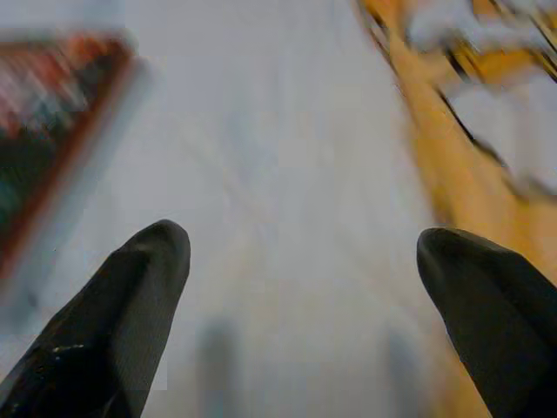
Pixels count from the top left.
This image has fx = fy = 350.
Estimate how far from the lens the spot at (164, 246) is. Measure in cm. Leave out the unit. 8.6
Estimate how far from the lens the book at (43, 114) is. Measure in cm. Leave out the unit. 19.9
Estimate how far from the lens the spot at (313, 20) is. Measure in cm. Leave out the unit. 30.2
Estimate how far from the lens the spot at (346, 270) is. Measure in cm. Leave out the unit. 16.1
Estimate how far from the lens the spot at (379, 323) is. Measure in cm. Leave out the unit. 15.0
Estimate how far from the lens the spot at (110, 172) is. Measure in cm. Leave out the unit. 19.1
